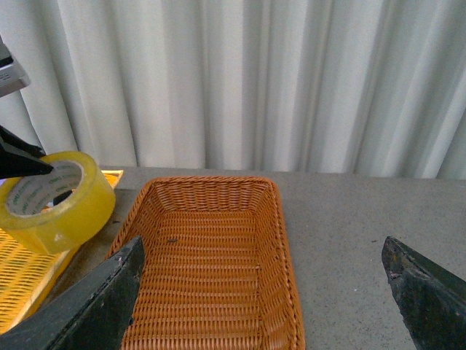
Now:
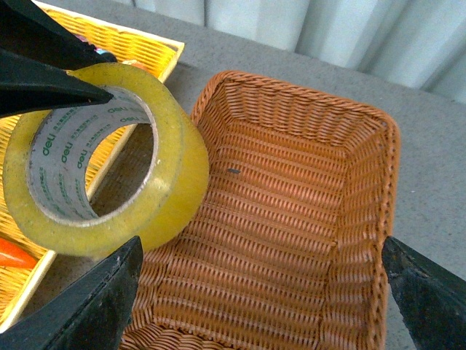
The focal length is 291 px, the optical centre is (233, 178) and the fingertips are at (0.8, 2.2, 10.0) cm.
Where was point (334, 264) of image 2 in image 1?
[261, 279]
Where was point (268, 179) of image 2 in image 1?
[199, 239]
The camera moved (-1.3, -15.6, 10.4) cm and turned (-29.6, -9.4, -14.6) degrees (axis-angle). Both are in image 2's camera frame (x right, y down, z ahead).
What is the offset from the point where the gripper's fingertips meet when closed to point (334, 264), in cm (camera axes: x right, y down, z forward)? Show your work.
Match in image 1: (261, 279)
Lens distortion: small
With the camera's turn undone = (261, 279) rotated by (29.6, 9.4, 14.6) degrees = (302, 136)
Parallax in y = 136 - 264 = -128 px
Pixels from centre = 136 - 178 = -42 px
Depth = (focal length * move down - pixels from centre * move ahead) / parallax = (291 * (-15.6) - (-42) * 10.4) / (-128) = (-4539.6 - (-436.8)) / (-128) = -4102.8 / (-128) = 32.1 cm
Right of the camera = (x - centre x) * depth / focal length = (334 - 233) * 32.1 / 291 = 11.1 cm
Down from the camera = (y - centre y) * depth / focal length = (264 - 178) * 32.1 / 291 = 9.5 cm
Offset = (right, down, depth) - fingertips = (11.1, 9.5, 32.1) - (0.8, 2.2, 10.0) = (10.3, 7.3, 22.1) cm
Between the fingers? no
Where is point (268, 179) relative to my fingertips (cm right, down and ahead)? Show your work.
Match in image 1: (199, 239)
Lens distortion: small
With the camera's turn undone = (199, 239) rotated by (29.6, 9.4, 14.6) degrees = (252, 82)
Parallax in y = 82 - 179 = -97 px
Pixels from centre = 82 - 178 = -96 px
Depth = (focal length * move down - pixels from centre * move ahead) / parallax = (291 * (-15.6) - (-96) * 10.4) / (-97) = (-4539.6 - (-998.4)) / (-97) = -3541.2 / (-97) = 36.5 cm
Right of the camera = (x - centre x) * depth / focal length = (268 - 233) * 36.5 / 291 = 4.4 cm
Down from the camera = (y - centre y) * depth / focal length = (179 - 178) * 36.5 / 291 = 0.1 cm
Offset = (right, down, depth) - fingertips = (4.4, 0.1, 36.5) - (0.8, 2.2, 10.0) = (3.6, -2.1, 26.5) cm
Between the fingers? no
